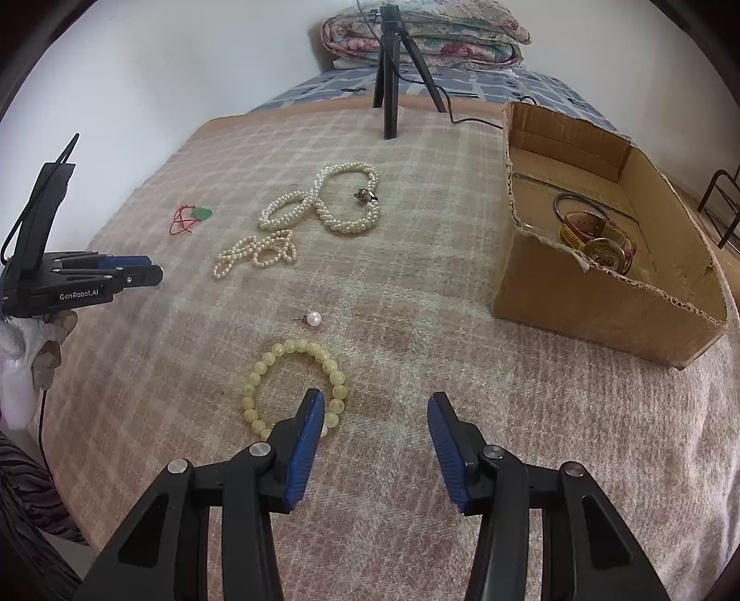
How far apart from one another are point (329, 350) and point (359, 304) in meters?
0.033

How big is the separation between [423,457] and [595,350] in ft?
0.395

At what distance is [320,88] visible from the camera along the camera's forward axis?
59.4 centimetres

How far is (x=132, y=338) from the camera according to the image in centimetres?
18.4

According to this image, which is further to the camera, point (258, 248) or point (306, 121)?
point (306, 121)

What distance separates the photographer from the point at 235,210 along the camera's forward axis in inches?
9.72

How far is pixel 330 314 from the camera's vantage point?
16.8cm

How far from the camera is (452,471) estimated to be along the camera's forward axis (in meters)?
0.075

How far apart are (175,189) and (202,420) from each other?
1.184 ft

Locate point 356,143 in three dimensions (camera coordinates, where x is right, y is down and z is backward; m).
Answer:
(-0.019, -0.213, -0.292)

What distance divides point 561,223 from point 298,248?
0.210m

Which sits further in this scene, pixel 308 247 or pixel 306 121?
pixel 306 121

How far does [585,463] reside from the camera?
0.103 meters

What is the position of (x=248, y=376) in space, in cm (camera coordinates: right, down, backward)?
(-7.3, 3.2, -15.4)

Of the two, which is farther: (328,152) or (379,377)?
(328,152)

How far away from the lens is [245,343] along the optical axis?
16.5cm

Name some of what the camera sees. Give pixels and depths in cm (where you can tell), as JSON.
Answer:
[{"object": "black tripod", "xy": [391, 78], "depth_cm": 25.8}, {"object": "folded quilt", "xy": [426, 33]}, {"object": "yellow bead bracelet", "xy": [277, 383]}, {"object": "small pearl strand", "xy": [259, 252]}, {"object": "watch", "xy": [596, 238]}, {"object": "cardboard box", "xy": [596, 296], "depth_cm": 10.0}]

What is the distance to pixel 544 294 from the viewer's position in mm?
120
